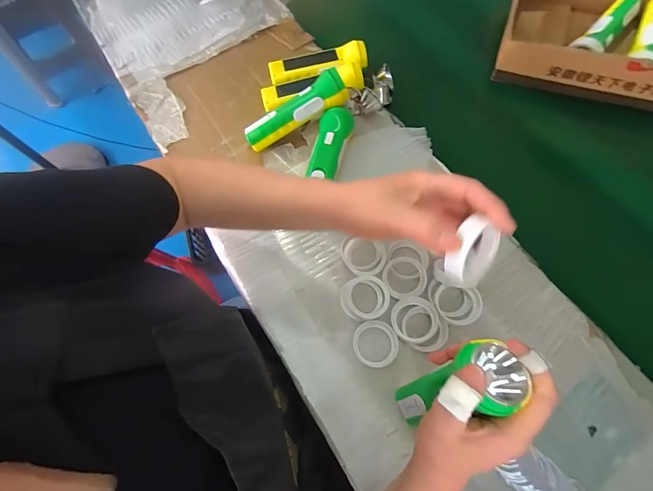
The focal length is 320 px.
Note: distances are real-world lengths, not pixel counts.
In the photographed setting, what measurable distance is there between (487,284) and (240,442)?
34.2 cm

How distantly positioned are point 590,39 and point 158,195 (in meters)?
0.68

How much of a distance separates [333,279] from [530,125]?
0.48m

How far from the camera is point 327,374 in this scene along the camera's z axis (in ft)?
1.26

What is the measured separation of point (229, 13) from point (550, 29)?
0.62 metres

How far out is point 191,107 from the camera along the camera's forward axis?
1.820 feet

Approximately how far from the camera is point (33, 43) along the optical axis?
1.53 metres

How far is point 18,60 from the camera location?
147.9cm

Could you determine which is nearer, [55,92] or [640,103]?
[640,103]

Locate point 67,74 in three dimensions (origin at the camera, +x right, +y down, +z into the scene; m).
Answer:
(-1.234, -0.814, 1.543)

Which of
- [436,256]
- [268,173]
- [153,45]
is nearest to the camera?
[268,173]

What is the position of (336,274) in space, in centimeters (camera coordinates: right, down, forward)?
(1.4, 3.9, 43.1)

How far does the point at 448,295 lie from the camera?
41.4 centimetres

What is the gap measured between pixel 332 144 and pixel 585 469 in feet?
1.57

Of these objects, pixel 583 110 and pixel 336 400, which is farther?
pixel 583 110

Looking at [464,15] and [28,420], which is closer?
[28,420]

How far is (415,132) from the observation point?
51.4 cm

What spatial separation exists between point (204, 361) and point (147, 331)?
0.05 meters

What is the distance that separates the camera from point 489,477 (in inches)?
13.36

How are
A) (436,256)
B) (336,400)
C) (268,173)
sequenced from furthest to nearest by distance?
(436,256) → (336,400) → (268,173)

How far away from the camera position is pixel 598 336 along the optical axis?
0.39m

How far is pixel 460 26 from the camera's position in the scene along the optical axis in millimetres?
1199

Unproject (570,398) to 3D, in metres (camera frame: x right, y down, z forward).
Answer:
(0.275, 0.172, 0.364)
